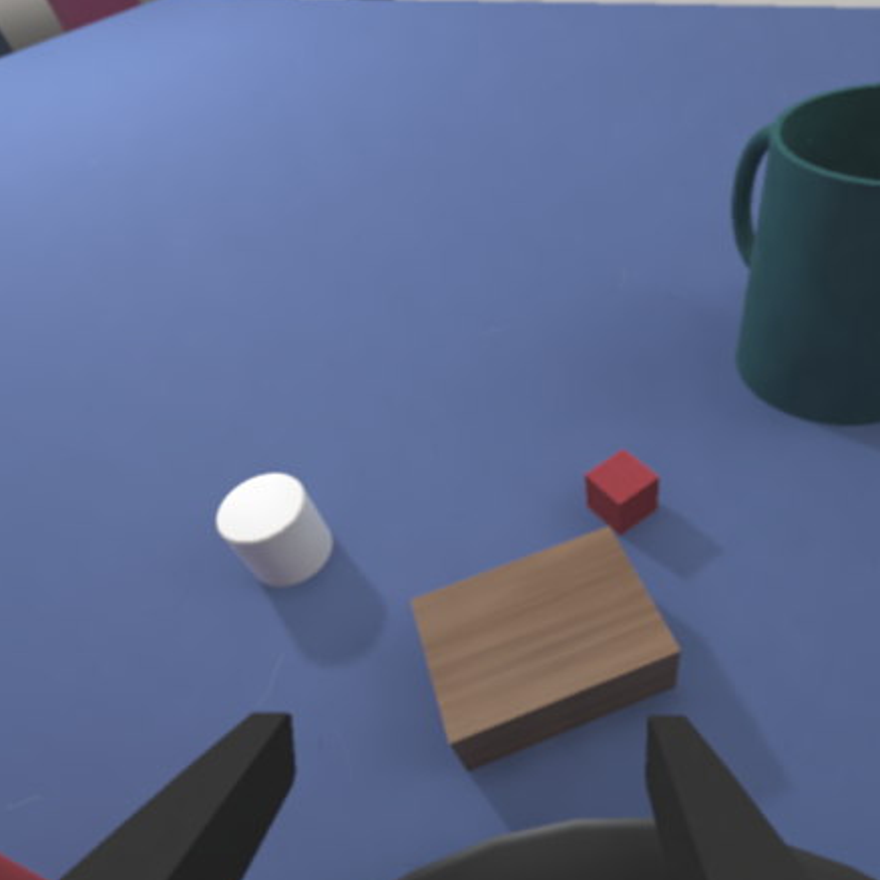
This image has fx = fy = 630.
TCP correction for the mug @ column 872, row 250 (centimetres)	13.1 to the right; 10.6 up
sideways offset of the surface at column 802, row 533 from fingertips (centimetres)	11.8 to the right
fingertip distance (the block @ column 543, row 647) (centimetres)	8.9
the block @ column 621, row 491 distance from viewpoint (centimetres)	24.8
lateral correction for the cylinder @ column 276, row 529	left
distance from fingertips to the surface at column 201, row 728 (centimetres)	16.1
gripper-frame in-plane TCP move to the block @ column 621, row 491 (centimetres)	4.7 to the right; 1.8 up
